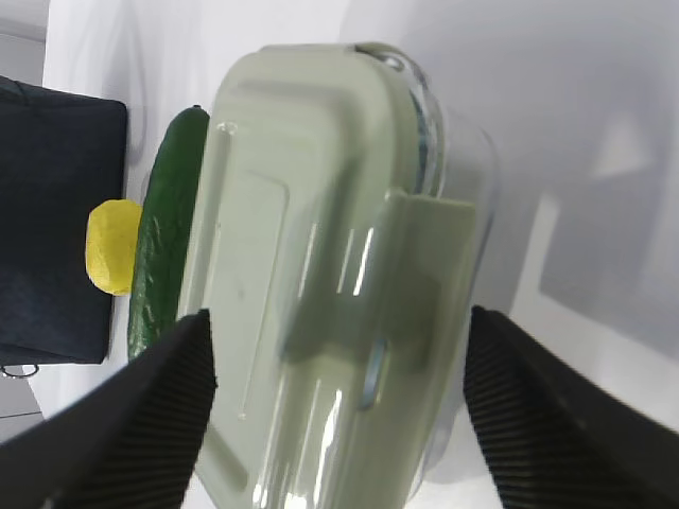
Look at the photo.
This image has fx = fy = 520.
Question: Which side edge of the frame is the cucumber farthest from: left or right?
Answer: right

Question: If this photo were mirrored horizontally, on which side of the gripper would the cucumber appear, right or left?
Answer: right

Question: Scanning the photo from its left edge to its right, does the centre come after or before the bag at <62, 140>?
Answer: after

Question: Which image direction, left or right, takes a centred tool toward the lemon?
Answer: left

